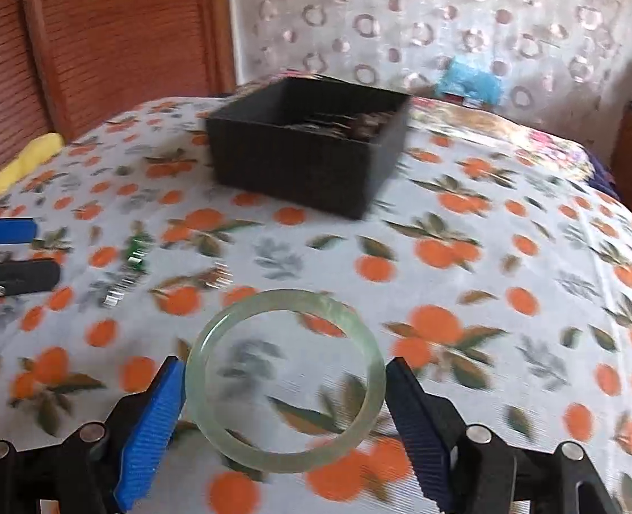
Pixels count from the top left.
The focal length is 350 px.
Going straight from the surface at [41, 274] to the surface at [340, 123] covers 0.272 metres.
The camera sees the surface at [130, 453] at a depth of 0.064 metres.
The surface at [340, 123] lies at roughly 0.311 metres from the camera.
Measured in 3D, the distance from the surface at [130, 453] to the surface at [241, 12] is 2.470 metres.
